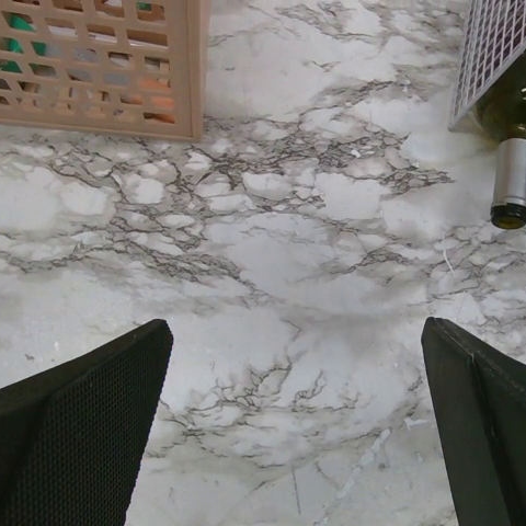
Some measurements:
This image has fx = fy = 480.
How much approach distance remains between the fingertips and the peach perforated plastic organizer at (67, 65)?
19.8 cm
Looking at this frame, should the TCP go left to align with the bottle at (522, 106)? Answer yes or no.
no
need to line the fingers up with the peach perforated plastic organizer at (67, 65), which way, left or right?
left
In the left-right direction, how far is the black cap at (510, 214) from the fingers?
right by 15.4 cm
